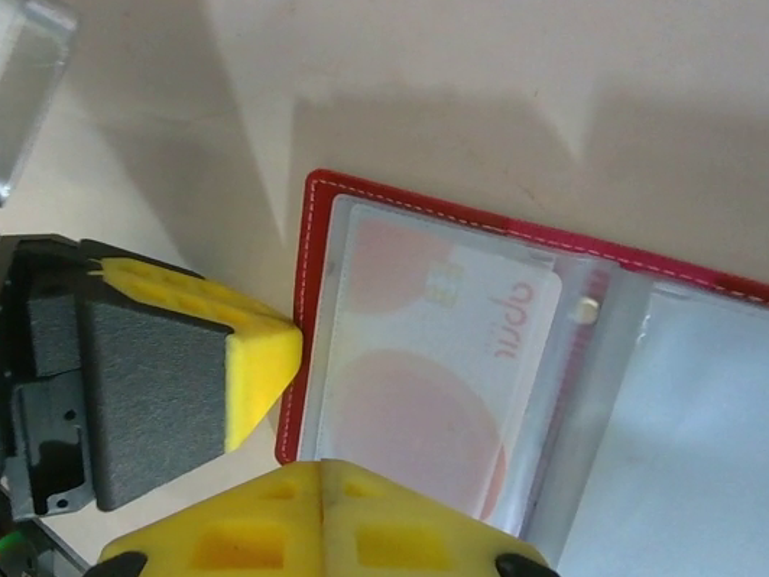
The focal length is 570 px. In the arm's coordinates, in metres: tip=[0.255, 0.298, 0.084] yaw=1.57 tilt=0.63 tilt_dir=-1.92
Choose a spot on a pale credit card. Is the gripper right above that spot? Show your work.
Pale credit card: pixel (432, 360)
Where the gripper would land: (458, 372)
Error right in the image ≈ -0.008 m
Error up in the image ≈ 0.001 m
Image right, in the arm's axes = (cos(yaw), sin(yaw)) = (cos(1.57), sin(1.57)) = (0.001, 1.000)
Image up, in the arm's axes = (-sin(yaw), cos(yaw)) = (-1.000, 0.001)
Move = error right * image right + error up * image up = -0.008 * (0.001, 1.000) + 0.001 * (-1.000, 0.001) = (-0.001, -0.008) m
Goal = tip + move = (0.255, 0.298) + (-0.001, -0.008) = (0.254, 0.290) m
Length of the move = sqrt((-0.001)^2 + (-0.008)^2) = 0.008 m
Lined up (within 0.02 m)? 0.008 < 0.02, so yes
